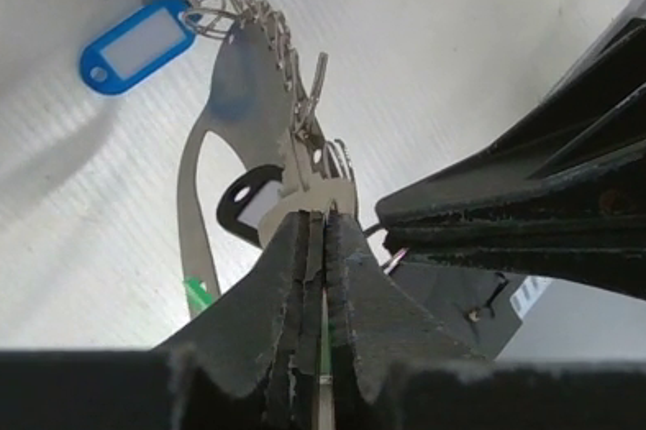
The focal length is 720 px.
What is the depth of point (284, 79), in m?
0.19
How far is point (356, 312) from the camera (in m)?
0.09
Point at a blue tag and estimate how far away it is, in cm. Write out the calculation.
Location: (136, 46)
Edges: (87, 83), (184, 12)
Apparent size = sqrt((184 - 87)**2 + (83 - 12)**2) = 120 px
Actual size ~ 4.8 cm
Distance from the camera = focal length * actual size / apparent size = 720 * 4.8 / 120 = 28.8 cm
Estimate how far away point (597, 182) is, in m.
0.12
